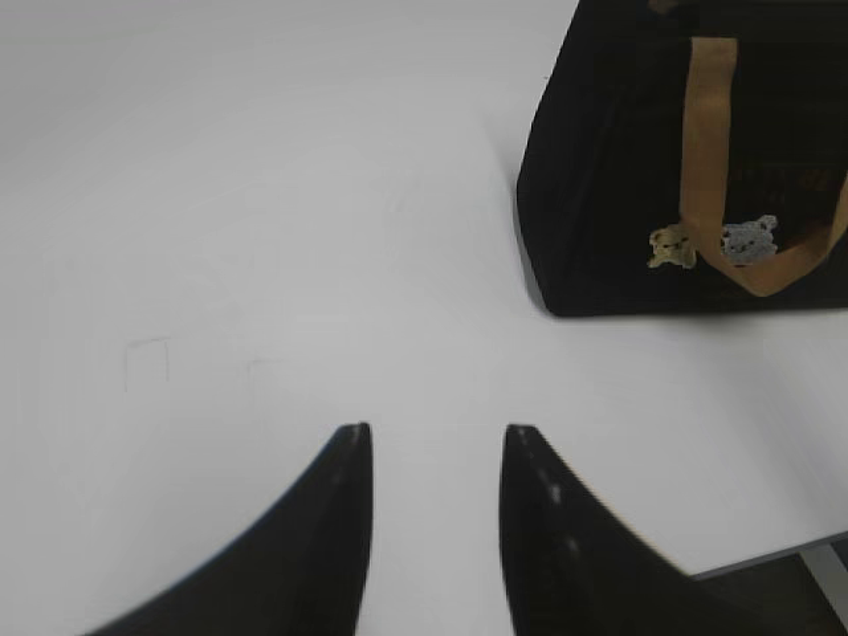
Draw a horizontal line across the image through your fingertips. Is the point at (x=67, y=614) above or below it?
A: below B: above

A

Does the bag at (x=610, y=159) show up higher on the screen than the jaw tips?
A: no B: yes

B

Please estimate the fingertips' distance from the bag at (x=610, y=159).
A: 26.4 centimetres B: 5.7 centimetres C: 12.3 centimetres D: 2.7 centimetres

A

